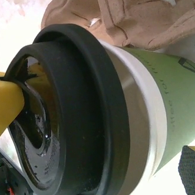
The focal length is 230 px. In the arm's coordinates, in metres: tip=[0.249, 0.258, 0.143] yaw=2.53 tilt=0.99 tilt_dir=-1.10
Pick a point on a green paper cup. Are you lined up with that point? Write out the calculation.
Green paper cup: pixel (173, 97)
Spot straight below the gripper: (68, 157)
Gap right in the image ≈ 0.018 m
Gap up in the image ≈ 0.022 m
Image right, in the arm's axes = (cos(yaw), sin(yaw)) = (cos(2.53), sin(2.53)) = (-0.819, 0.574)
Image up, in the arm's axes = (-sin(yaw), cos(yaw)) = (-0.574, -0.819)
Move = gap right × image right + gap up × image up = 0.018 × (-0.819, 0.574) + 0.022 × (-0.574, -0.819) = (-0.027, -0.008) m
Target = tip + move = (0.249, 0.258) + (-0.027, -0.008) = (0.222, 0.250) m
Length of the move = √((-0.027)² + (-0.008)²) = 0.028 m
Lined up (within 0.02 m)? 0.028 ≥ 0.02, so no
